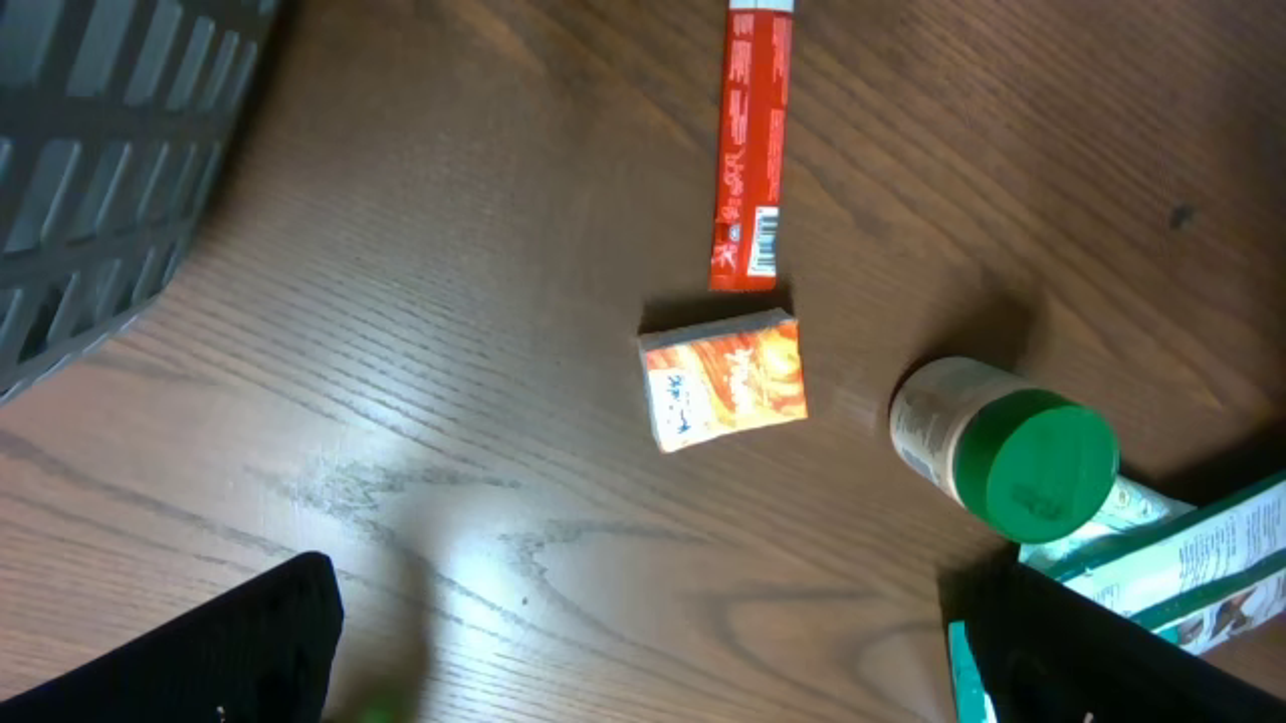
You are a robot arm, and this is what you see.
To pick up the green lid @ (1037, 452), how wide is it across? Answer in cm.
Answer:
7 cm.
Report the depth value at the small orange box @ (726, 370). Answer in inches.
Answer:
12 in.
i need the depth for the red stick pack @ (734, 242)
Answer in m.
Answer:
0.30 m.
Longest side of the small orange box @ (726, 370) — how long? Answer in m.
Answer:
0.07 m.
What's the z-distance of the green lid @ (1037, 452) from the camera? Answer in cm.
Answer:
28 cm.
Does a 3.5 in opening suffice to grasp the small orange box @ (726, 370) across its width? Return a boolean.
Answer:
True
